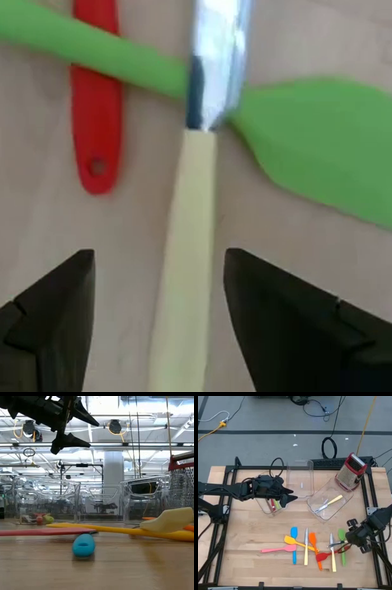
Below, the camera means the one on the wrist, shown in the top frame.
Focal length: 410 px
I'd like the distance from the camera to the green spatula located at (347, 142). Answer in millimetres.

152 millimetres

Which of the two, the spot at (83, 4) or the cream knife handle located at (187, 257), is further from the camera?

The cream knife handle located at (187, 257)

Can you measure the green spatula located at (347, 142) to the cream knife handle located at (187, 257)? Answer in millimetres.

68 millimetres

What is the distance between the spot at (126, 147) and the spot at (98, 334), measured point to point? Answer in millimetres.

77 millimetres

how much behind the spot at (194, 43) is the spot at (98, 334)
Answer in millimetres.

22 millimetres

Estimate the camera's range to the spot at (0, 70). Answer in millimetres.

144 millimetres

Camera distance of the spot at (126, 147)? Answer in millimetres.

151 millimetres

Work out how far the spot at (112, 252) is from the camera's viewpoint. Answer in millimetres.

158 millimetres

